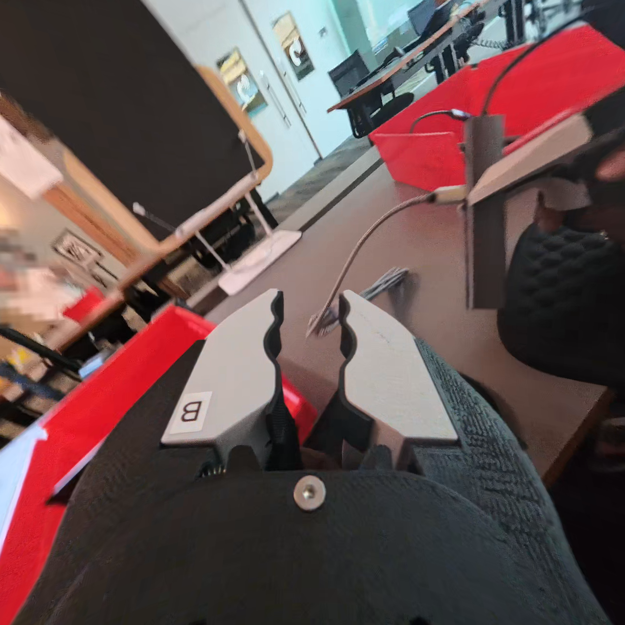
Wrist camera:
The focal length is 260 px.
Q1. What's the range from the camera to the surface at (x=432, y=169)?
A1. Depth: 38.6 centimeters.

Q2. What's the range from the camera to the surface at (x=155, y=16)?
A2. Depth: 48.3 centimeters.

Q3. What's the range from the camera to the surface at (x=379, y=388)?
A3. Depth: 7.9 centimeters.

Q4. What's the range from the camera to the surface at (x=610, y=424)?
A4. Depth: 17.0 centimeters.

Q5. What's the range from the camera to the surface at (x=222, y=27)?
A5. Depth: 375.2 centimeters.

Q6. What's the range from the camera to the surface at (x=48, y=55)?
A6. Depth: 44.5 centimeters.

